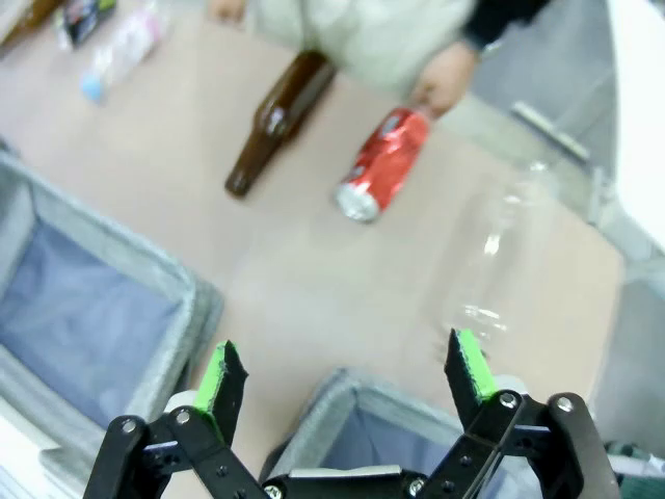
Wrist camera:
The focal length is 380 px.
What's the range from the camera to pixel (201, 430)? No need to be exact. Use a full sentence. Pixel (201, 430) is at a depth of 9cm.
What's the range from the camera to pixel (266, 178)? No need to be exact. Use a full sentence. Pixel (266, 178) is at a depth of 39cm.
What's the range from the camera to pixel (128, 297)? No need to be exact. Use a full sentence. Pixel (128, 297) is at a depth of 33cm.
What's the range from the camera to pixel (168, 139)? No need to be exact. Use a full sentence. Pixel (168, 139) is at a depth of 38cm.
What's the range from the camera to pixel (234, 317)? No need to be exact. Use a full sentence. Pixel (234, 317) is at a depth of 35cm.
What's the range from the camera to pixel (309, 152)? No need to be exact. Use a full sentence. Pixel (309, 152) is at a depth of 41cm.
